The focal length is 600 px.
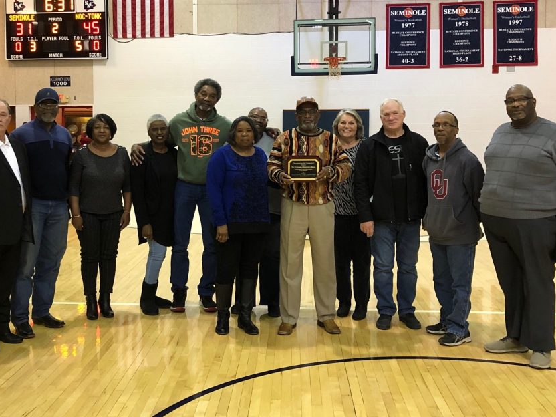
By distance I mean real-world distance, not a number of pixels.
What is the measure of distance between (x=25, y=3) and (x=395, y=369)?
1382 cm

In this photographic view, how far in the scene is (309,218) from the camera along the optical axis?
13.3 feet

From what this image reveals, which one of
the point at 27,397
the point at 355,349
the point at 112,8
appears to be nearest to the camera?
the point at 27,397

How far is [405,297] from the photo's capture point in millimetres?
4358

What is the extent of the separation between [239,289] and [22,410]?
1753mm

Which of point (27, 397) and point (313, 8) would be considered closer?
point (27, 397)

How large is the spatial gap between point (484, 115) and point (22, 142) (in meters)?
12.4

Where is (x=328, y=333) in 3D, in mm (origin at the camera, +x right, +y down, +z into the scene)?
(349, 868, 4139)

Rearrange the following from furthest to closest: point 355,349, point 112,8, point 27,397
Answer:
point 112,8 → point 355,349 → point 27,397

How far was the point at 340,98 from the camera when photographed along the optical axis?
14.4 metres

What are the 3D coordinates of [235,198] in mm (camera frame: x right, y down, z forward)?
(-286, -70, 4002)

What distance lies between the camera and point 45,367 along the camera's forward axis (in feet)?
11.2

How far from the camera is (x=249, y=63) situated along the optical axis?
14.4 metres

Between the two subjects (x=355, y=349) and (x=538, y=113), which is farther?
(x=538, y=113)

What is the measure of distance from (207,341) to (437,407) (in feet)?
5.32

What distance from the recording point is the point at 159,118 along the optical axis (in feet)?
14.6

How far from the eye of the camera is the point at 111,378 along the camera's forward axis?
3272 mm

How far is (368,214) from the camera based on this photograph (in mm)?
4186

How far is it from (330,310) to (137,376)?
146 cm

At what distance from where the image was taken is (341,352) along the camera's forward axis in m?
3.74

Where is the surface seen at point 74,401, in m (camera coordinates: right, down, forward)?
(-1.01, 0.96, 2.94)

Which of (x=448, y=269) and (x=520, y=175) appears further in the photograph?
(x=448, y=269)

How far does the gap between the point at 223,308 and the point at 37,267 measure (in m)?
1.36
